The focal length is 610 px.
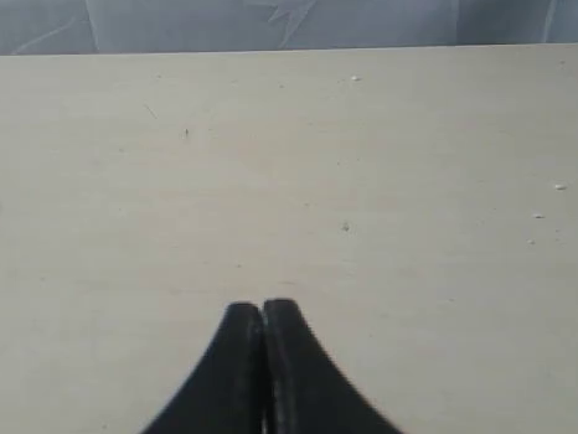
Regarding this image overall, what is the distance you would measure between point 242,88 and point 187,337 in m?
0.32

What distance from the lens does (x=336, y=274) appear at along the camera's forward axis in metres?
0.39

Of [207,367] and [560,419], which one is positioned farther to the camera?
[560,419]

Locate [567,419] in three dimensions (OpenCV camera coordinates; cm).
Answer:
(13.3, 9.6, 30.9)

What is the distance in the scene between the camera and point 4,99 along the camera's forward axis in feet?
1.91

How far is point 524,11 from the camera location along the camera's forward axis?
0.77 m

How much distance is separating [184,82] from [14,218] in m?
0.25

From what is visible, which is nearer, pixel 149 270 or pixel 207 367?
pixel 207 367

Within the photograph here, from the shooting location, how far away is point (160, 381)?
12.68 inches

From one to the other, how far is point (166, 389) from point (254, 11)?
582mm

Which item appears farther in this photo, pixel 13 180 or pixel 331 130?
pixel 331 130

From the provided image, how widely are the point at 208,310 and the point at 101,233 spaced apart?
0.358ft

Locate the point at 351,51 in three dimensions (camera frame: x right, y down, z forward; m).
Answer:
(0.069, -0.183, 0.670)

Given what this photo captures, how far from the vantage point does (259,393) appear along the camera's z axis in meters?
0.10

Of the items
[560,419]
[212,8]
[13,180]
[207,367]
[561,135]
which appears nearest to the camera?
[207,367]

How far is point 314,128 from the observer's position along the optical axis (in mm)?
535

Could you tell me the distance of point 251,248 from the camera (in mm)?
405

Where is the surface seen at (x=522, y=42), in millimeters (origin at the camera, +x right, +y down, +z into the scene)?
(300, -225, 797)

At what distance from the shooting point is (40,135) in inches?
20.71

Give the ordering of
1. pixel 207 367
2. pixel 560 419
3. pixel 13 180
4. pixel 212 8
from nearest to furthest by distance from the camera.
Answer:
pixel 207 367, pixel 560 419, pixel 13 180, pixel 212 8

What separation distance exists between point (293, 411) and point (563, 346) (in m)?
0.31

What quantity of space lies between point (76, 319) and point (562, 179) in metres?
0.36

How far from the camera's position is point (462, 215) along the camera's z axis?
1.426 feet
